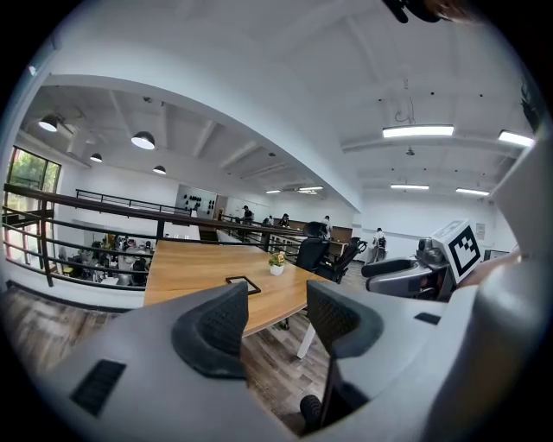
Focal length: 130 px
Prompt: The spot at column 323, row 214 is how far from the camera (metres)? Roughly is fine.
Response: 5.88 m.

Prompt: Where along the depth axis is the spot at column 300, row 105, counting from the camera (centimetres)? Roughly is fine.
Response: 201 cm.

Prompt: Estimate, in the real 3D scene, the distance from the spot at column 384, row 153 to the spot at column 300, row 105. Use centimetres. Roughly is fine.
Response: 266 cm.

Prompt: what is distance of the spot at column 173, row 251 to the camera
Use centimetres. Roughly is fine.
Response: 74 cm.

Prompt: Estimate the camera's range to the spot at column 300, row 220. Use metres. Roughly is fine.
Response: 5.97 m.

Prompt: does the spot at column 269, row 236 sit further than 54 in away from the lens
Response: Yep.

